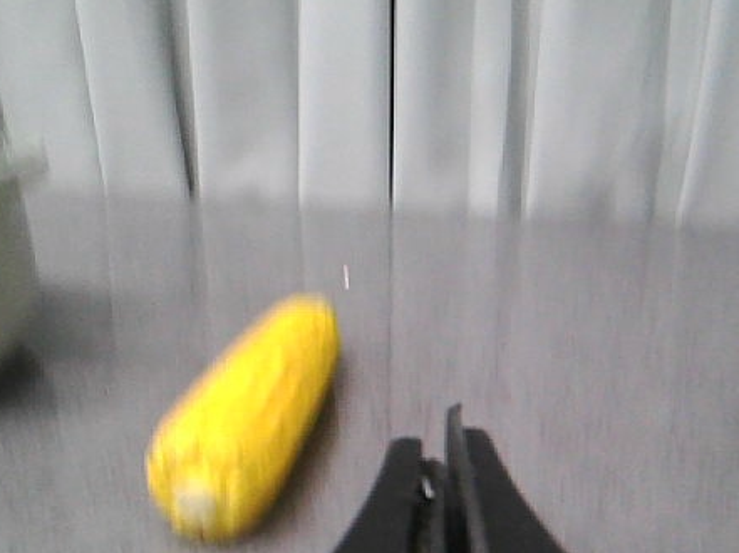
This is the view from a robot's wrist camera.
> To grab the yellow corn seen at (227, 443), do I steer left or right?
Left
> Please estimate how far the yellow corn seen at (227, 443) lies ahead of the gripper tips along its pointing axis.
17.6 cm
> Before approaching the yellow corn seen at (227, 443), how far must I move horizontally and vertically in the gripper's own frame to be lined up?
Left: 8.0 cm and down: 10.2 cm
